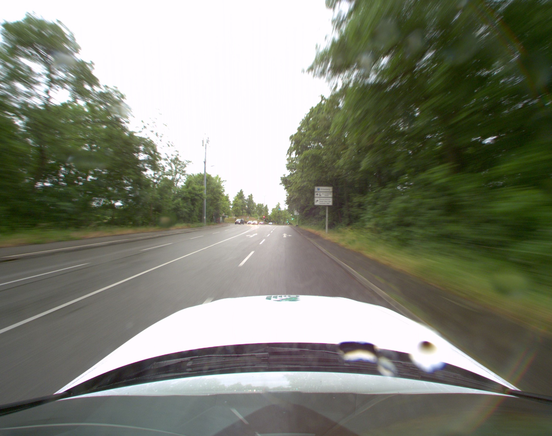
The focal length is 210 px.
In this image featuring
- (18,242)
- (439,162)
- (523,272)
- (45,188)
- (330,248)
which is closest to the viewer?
(523,272)

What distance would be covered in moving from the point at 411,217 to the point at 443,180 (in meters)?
2.00

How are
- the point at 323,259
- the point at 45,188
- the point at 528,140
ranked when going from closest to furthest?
the point at 528,140
the point at 323,259
the point at 45,188

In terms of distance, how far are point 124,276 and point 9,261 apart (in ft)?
20.6

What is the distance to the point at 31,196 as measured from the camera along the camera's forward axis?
13603 millimetres

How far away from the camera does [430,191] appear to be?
607cm

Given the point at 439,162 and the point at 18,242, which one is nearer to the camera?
the point at 439,162

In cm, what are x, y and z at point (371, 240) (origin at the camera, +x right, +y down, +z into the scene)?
(443, 114, 1001)

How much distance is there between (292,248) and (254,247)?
211cm

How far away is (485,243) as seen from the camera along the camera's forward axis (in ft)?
15.7

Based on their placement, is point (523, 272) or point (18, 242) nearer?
point (523, 272)

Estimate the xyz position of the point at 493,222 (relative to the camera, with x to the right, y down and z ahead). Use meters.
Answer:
(4.63, 0.13, 4.46)

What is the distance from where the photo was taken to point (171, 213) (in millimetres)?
32319

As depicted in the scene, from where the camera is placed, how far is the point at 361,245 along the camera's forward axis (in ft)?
28.6

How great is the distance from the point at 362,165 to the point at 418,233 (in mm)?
3871

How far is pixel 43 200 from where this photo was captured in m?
13.9

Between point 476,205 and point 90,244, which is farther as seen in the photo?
point 90,244

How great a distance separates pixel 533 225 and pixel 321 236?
41.4 ft

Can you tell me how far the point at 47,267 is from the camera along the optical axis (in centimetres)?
684

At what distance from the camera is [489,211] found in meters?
4.24

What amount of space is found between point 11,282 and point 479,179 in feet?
39.0

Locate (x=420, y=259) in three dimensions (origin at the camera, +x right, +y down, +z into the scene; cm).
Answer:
(328, 98, 482)

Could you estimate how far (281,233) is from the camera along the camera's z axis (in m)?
22.5
